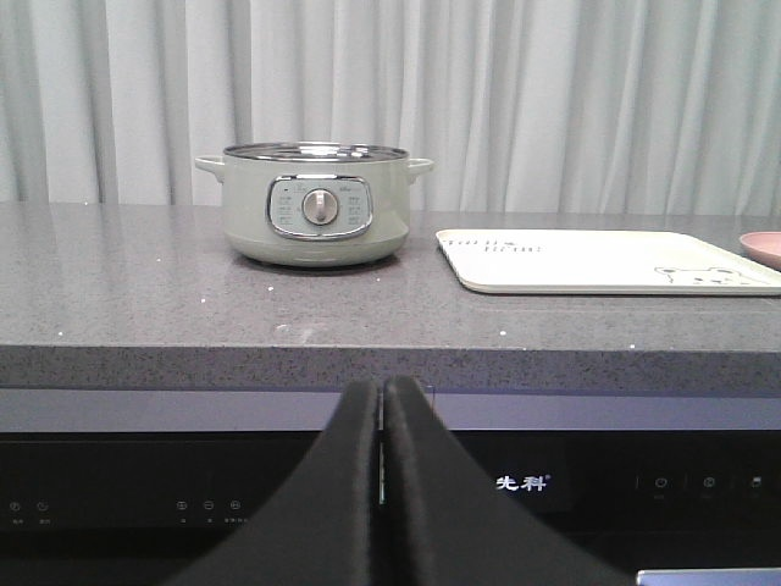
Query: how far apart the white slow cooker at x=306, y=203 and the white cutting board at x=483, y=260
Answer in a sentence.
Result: Between the white slow cooker at x=306, y=203 and the white cutting board at x=483, y=260, the distance is 25 cm.
